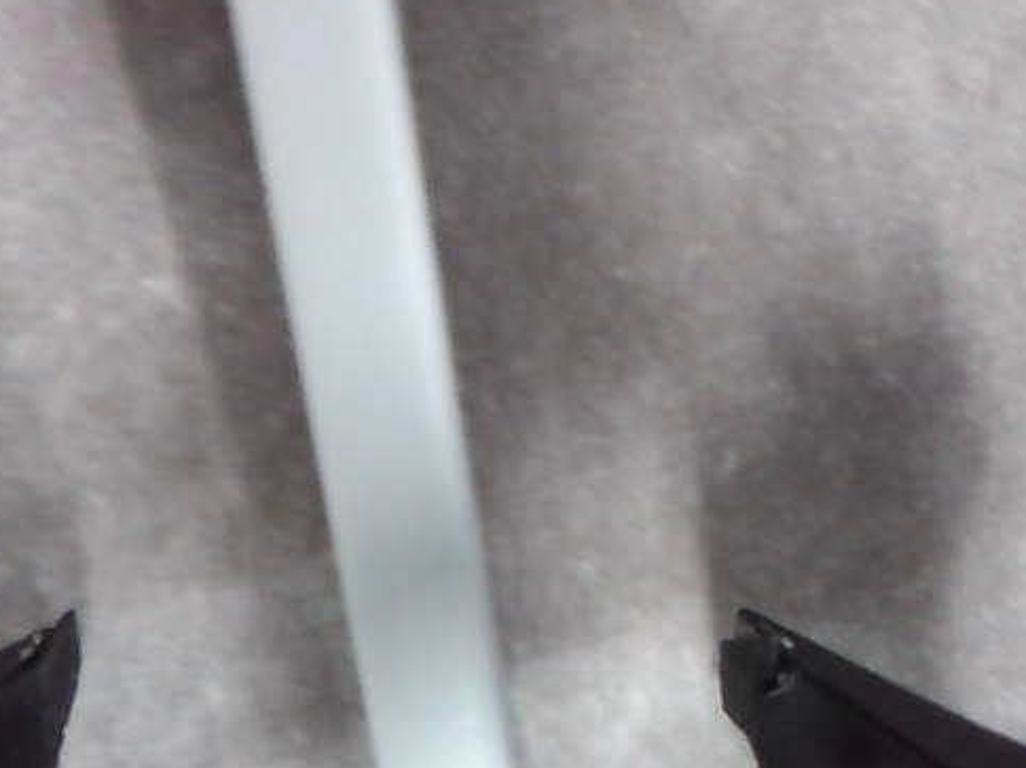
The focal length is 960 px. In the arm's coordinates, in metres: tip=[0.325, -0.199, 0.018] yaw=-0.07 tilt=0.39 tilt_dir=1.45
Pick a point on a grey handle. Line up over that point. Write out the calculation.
Grey handle: at (379, 474)
Where the gripper would land: (406, 646)
Gap right in the image ≈ -0.004 m
Gap up in the image ≈ 0.024 m
Image right, in the arm's axes = (cos(yaw), sin(yaw)) = (cos(-0.07), sin(-0.07)) = (0.998, -0.070)
Image up, in the arm's axes = (-sin(yaw), cos(yaw)) = (0.070, 0.998)
Move = gap right × image right + gap up × image up = -0.004 × (0.998, -0.070) + 0.024 × (0.070, 0.998) = (-0.002, 0.024) m
Target = tip + move = (0.325, -0.199) + (-0.002, 0.024) = (0.323, -0.175) m
Length of the move = √((-0.002)² + 0.024²) = 0.024 m
Lined up to begin with (within 0.02 m)? 0.024 ≥ 0.02, so no
